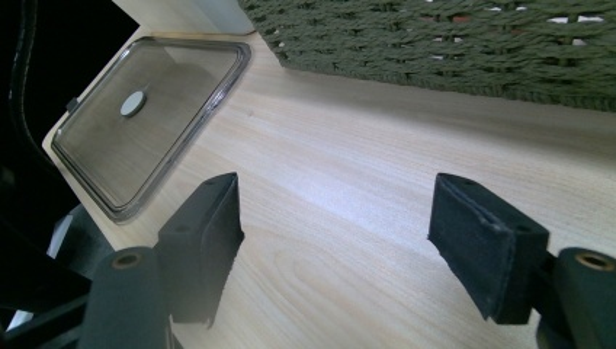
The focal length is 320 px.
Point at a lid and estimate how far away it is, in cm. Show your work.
Pixel: (122, 135)
Endpoints: (84, 187), (195, 41)
Size in the image = sqrt((195 - 84)^2 + (187 - 41)^2) = 183 px
True size ≈ 20.3 cm
Depth = focal length * true size / size in the image = 320 * 20.3 / 183 = 35.5 cm
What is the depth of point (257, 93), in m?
0.265
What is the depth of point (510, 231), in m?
0.065
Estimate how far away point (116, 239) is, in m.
0.259
